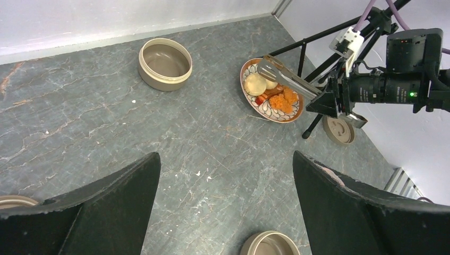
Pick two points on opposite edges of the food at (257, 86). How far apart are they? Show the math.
Physical size ~ 5.7 cm
Endpoints: (246, 79), (264, 91)
Size in pixels = sqrt((264 - 246)**2 + (91 - 79)**2) = 22 px
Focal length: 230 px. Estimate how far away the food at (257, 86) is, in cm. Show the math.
Depth = focal length * physical size / size in pixels = 230 * 5.7 / 22 = 59.6 cm
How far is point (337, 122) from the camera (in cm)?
74.0
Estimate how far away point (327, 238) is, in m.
0.097
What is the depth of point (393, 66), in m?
0.378
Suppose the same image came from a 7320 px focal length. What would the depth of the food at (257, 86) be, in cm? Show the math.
Depth = focal length * physical size / size in pixels = 7320 * 5.7 / 22 = 1896.5 cm
